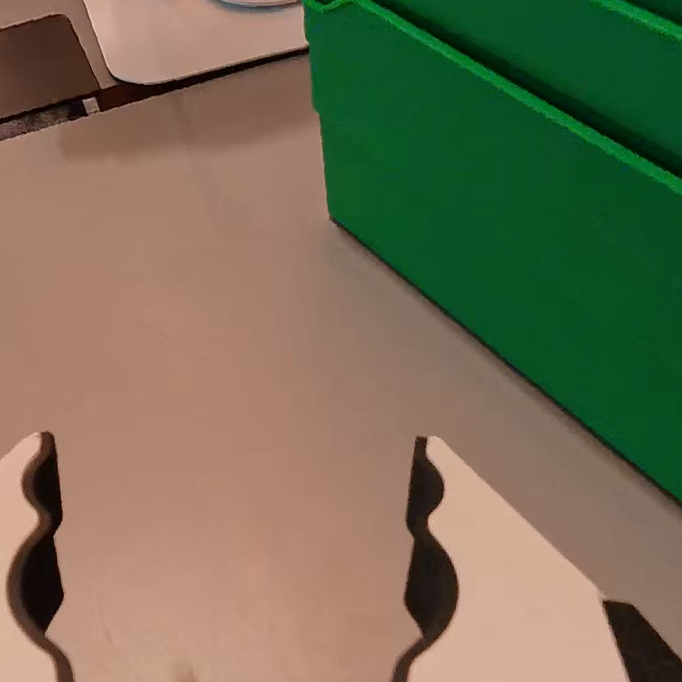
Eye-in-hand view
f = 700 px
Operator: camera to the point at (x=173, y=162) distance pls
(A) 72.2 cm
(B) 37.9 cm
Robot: B
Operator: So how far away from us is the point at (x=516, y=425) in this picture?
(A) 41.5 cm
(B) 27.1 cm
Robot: B
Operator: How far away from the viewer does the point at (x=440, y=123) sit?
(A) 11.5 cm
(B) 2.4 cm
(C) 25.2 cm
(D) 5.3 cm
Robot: C
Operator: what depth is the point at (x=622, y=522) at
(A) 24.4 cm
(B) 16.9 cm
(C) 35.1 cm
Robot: A
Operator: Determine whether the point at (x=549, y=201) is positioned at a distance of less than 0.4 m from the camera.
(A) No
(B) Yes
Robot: B
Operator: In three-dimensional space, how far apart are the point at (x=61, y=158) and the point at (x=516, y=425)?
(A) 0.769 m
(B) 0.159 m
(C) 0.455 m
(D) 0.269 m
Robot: D
